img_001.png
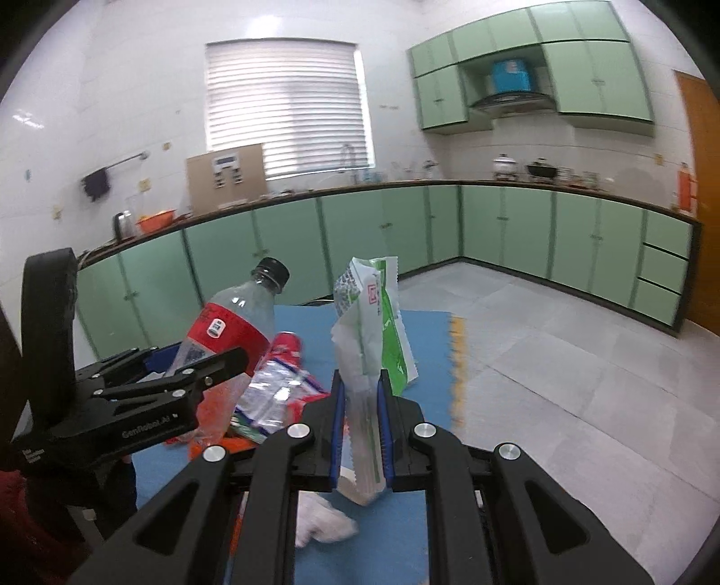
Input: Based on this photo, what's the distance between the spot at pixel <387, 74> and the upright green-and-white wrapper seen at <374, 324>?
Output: approximately 3.11 m
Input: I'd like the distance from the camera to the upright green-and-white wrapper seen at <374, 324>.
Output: approximately 0.11 m
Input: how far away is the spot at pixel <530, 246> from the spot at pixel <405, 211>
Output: approximately 1.05 m
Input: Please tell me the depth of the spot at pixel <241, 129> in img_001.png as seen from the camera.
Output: approximately 1.69 m
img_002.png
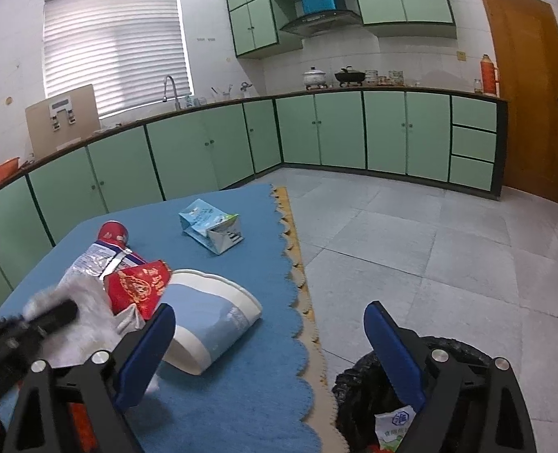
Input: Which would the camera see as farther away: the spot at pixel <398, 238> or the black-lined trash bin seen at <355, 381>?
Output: the spot at pixel <398, 238>
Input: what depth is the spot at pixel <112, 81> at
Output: approximately 1.52 m
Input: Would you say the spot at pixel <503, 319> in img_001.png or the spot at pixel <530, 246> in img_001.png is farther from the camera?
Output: the spot at pixel <530, 246> in img_001.png
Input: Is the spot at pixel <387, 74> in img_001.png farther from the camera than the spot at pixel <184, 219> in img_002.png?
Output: yes
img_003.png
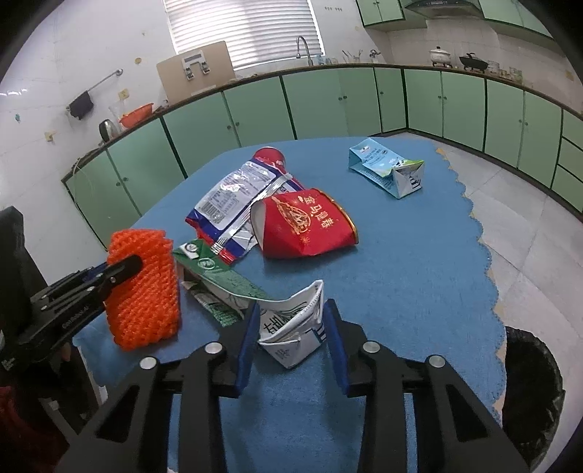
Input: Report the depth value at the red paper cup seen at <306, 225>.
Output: approximately 0.20 m
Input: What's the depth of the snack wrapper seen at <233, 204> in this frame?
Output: approximately 0.22 m
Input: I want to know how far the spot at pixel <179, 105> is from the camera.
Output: approximately 1.10 m
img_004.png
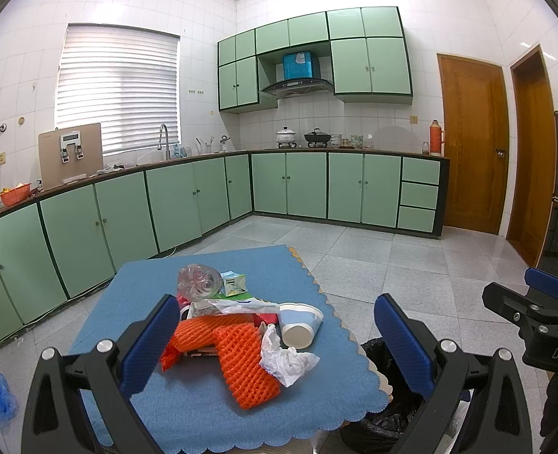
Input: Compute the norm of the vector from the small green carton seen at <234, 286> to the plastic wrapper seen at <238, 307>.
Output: approximately 0.13 m
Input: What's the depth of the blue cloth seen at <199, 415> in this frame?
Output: approximately 0.23 m
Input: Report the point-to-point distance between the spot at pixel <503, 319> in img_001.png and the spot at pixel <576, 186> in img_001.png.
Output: approximately 1.21 m
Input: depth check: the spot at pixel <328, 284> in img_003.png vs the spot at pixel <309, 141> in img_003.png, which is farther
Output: the spot at pixel <309, 141> in img_003.png
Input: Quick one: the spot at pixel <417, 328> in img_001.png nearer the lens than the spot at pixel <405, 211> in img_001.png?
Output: yes
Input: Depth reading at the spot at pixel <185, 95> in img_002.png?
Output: approximately 2.12 m
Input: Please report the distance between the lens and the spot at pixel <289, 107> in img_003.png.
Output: approximately 1.43 m
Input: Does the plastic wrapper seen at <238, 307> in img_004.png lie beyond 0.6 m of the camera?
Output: no
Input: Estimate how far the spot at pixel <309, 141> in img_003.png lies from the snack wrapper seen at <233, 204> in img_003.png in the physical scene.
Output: approximately 0.33 m
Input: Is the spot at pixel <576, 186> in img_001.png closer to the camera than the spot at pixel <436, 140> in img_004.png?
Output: yes
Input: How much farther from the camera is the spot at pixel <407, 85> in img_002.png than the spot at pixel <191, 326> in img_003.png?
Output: 1.52 m
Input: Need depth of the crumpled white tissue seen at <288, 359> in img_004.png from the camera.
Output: approximately 0.29 m
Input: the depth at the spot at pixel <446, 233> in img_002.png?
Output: approximately 1.16 m
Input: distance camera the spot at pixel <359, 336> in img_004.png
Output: approximately 0.97 m
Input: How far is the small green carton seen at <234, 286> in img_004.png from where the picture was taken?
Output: approximately 0.45 m
